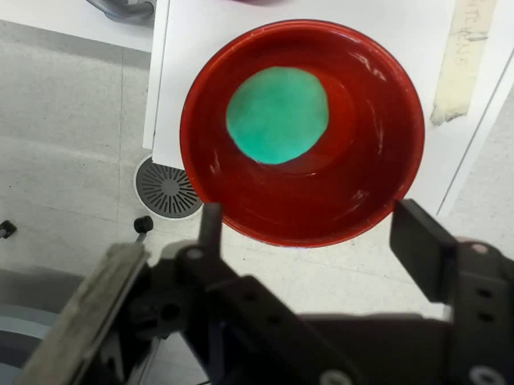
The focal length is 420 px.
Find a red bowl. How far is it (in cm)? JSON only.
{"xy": [306, 201], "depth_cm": 33.4}
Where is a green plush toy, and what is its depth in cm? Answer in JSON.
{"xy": [278, 103], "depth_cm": 32.7}
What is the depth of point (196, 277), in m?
0.11
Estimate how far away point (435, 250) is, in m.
0.14
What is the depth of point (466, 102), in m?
0.30
